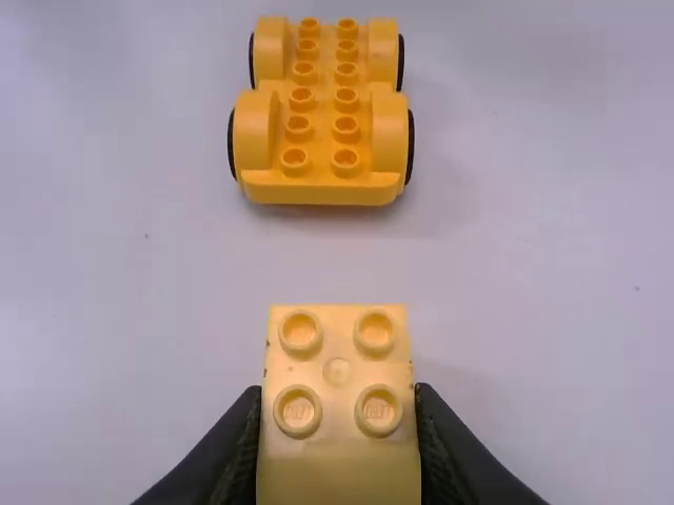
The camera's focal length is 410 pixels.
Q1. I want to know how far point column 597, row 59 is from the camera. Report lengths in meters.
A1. Approximately 0.201 meters.

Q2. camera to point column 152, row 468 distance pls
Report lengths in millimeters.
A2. Point column 152, row 468 sits about 103 millimeters away.

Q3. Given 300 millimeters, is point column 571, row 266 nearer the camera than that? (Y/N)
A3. Y

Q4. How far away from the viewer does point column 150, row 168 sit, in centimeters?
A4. I'd say 16.0 centimeters.

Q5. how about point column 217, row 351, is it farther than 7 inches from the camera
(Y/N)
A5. N

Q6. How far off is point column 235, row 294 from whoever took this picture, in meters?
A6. That's 0.130 meters.

